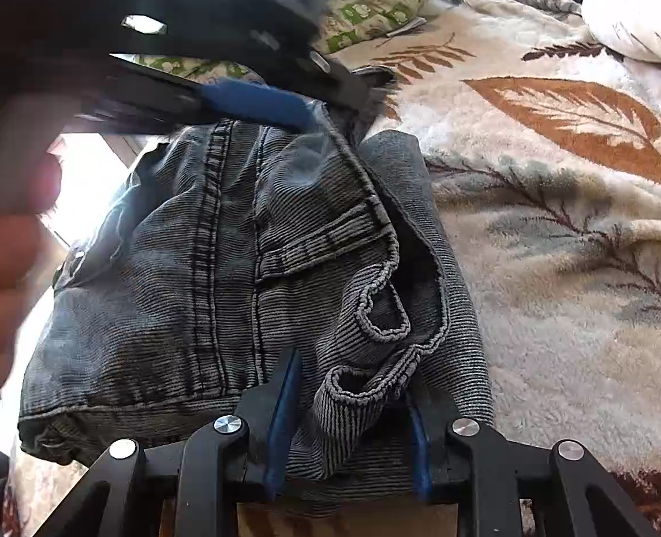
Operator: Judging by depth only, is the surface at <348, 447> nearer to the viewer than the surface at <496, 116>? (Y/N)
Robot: Y.
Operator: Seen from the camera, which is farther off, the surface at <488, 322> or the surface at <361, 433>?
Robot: The surface at <488, 322>.
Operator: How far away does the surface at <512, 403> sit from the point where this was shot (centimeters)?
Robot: Approx. 10.9cm.
